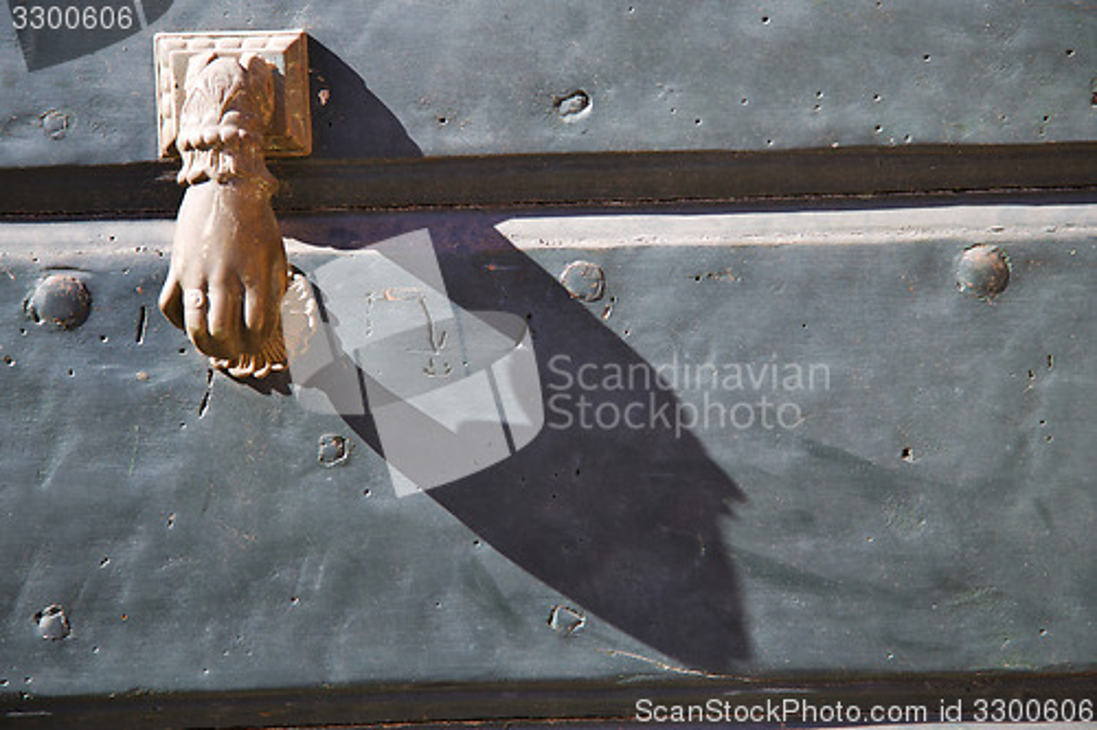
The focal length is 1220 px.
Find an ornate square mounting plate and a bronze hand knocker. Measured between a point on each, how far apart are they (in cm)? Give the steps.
Ornate square mounting plate: at (264, 47), depth: about 54.5 cm
Bronze hand knocker: at (227, 215), depth: about 49.4 cm
Offset in the image plane: about 8.2 cm
Depth offset = 54.5 - 49.4 = 5.1 cm
Straight-line distance = sqrt(offset in the image plane^2 + depth offset^2) = sqrt(8.2^2 + 5.1^2) = 9.7 cm
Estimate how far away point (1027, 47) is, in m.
0.56
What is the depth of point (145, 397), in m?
0.57
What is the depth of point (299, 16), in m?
0.56
